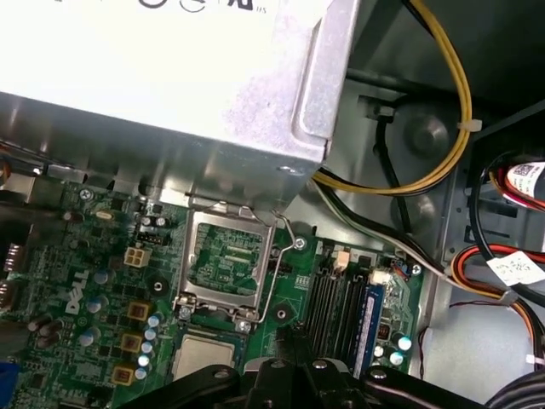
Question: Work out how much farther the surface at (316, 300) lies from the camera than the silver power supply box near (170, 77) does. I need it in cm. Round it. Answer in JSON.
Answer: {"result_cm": 13}

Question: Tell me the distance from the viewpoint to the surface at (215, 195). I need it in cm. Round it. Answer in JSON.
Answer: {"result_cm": 18}

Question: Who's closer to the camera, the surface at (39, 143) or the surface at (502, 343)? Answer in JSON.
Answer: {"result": "surface at (39, 143)"}

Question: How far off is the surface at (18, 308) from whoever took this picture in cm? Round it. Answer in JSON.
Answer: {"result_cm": 20}

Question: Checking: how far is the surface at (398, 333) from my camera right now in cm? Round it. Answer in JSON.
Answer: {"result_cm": 20}

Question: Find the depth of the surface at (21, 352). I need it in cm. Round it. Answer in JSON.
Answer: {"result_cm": 20}

